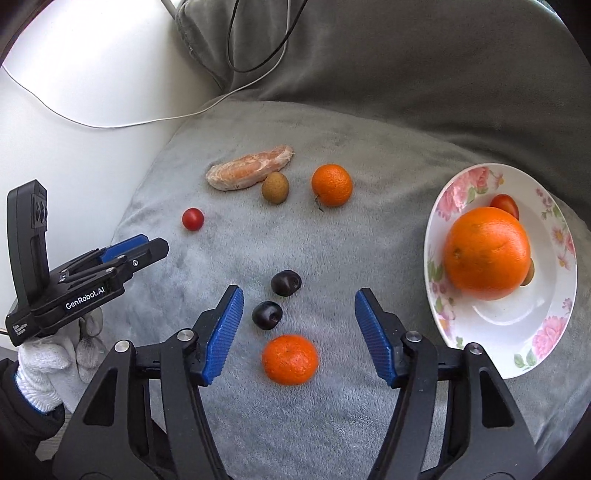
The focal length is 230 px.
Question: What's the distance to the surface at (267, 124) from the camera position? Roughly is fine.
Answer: around 27 cm

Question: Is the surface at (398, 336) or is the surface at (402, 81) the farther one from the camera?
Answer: the surface at (402, 81)

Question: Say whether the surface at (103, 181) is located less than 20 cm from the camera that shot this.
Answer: no

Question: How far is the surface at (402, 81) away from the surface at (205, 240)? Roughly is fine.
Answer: around 28 cm

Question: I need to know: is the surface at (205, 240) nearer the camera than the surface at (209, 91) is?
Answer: yes

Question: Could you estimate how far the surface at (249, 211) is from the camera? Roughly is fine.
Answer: around 23 cm

